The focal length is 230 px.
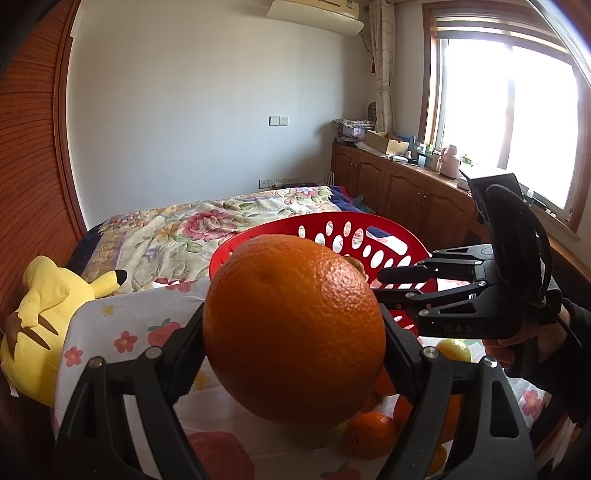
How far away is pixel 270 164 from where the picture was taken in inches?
79.89

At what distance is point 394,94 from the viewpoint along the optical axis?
1.640 meters

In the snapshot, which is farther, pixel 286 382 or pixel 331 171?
pixel 331 171

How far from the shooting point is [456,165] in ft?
4.031

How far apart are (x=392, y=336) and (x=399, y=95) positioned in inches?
90.27

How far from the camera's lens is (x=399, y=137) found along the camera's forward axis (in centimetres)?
168.7

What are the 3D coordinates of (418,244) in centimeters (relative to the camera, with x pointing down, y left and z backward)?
(-0.1, -15.7, -25.5)

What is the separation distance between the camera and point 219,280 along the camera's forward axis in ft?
0.264

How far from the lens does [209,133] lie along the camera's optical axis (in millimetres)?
1656

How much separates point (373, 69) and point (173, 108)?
6.368 feet

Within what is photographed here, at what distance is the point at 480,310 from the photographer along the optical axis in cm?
10.5

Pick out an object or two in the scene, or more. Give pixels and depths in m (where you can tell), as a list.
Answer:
- yellow plush toy [40, 318]
- light switch [276, 120]: 1.814 m
- socket strip [273, 182]: 2.138 m
- floral quilt [207, 222]: 1.047 m
- patterned curtain [384, 63]: 1.434 m
- ribbed wooden panel [25, 177]

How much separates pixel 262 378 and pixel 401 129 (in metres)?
2.243

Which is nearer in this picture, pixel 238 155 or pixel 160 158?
pixel 160 158

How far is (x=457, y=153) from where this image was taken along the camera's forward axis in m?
1.202

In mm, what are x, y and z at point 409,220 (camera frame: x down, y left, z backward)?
(-182, -840, -1489)

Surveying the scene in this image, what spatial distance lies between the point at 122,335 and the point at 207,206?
1.045m

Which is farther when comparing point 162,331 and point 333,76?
point 333,76
